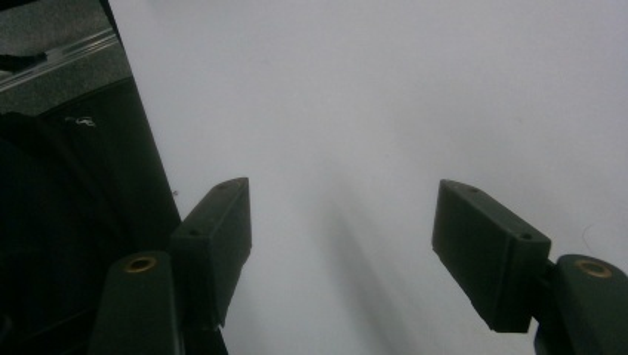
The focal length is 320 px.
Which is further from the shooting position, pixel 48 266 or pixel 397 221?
pixel 48 266

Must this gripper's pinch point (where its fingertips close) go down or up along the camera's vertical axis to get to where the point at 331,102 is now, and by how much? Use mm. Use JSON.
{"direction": "up", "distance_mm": 52}

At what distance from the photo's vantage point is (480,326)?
14.2 cm

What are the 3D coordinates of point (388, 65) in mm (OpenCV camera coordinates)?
(48, -72, 206)

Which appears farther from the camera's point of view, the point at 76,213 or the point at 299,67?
the point at 76,213

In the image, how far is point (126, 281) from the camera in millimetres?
63

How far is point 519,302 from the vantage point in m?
0.07

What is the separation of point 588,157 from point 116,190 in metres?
0.32

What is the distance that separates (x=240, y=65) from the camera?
21.5 cm

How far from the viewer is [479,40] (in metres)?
0.21

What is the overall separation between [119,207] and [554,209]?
11.46 inches

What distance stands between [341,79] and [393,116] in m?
0.04

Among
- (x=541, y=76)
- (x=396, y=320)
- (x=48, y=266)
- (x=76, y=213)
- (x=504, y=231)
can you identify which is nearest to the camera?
(x=504, y=231)

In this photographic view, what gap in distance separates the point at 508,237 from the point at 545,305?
0.59 inches

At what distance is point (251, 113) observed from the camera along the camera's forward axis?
19.9 cm

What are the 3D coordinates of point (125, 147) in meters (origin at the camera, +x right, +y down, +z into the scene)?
(-0.163, -0.026, 0.278)

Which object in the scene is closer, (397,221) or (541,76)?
(397,221)

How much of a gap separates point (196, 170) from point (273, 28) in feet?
0.38

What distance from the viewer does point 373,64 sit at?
20.7cm

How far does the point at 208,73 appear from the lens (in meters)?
0.21

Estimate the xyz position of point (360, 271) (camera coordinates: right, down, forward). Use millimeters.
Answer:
(23, 46, 156)

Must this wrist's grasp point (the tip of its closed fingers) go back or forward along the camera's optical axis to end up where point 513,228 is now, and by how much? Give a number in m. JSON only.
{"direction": "back", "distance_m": 0.042}

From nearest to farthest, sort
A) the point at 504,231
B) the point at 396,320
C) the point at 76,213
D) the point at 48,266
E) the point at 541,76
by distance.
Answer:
the point at 504,231 < the point at 396,320 < the point at 541,76 < the point at 48,266 < the point at 76,213

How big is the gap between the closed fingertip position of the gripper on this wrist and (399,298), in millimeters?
69

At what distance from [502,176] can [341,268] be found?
3.88 inches

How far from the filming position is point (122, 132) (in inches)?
11.32

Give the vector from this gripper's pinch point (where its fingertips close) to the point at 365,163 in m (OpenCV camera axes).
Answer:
(0.020, -0.014, 0.067)
